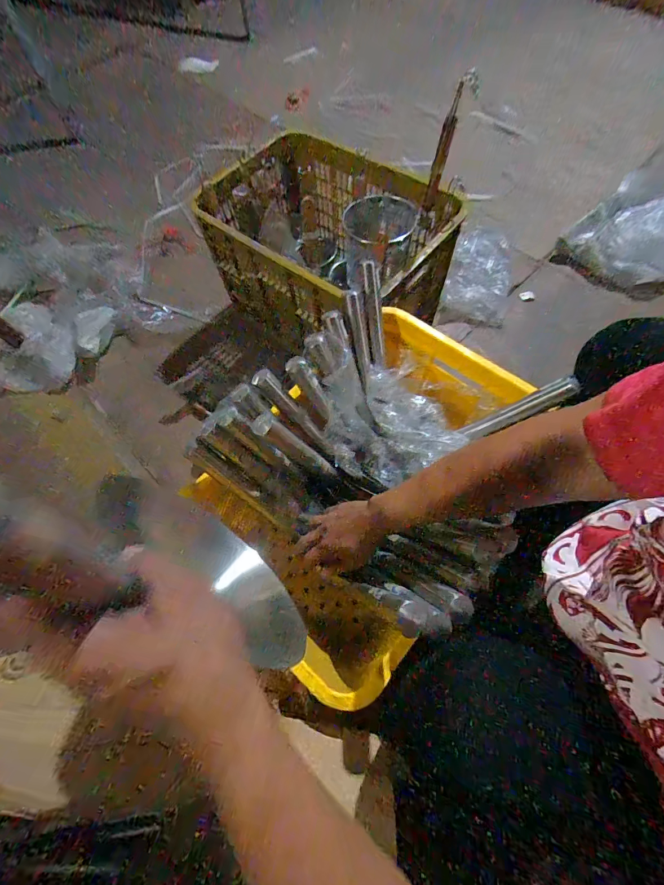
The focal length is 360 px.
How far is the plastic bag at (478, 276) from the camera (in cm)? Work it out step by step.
Opposite edges: (490, 228), (468, 324)
Real size ≈ 29.0 cm
Size in pixels = √((490 − 468)² + (324 − 228)²) = 98 px
Depth = focal length × real size / size in pixels = 360 × 29.0 / 98 = 106.5 cm
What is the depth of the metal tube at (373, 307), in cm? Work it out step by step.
Opposite edges: (370, 260), (376, 366)
Real size ≈ 17.4 cm
Size in pixels = √((376 − 370)² + (366 − 260)²) = 106 px
Depth = focal length × real size / size in pixels = 360 × 17.4 / 106 = 59.1 cm
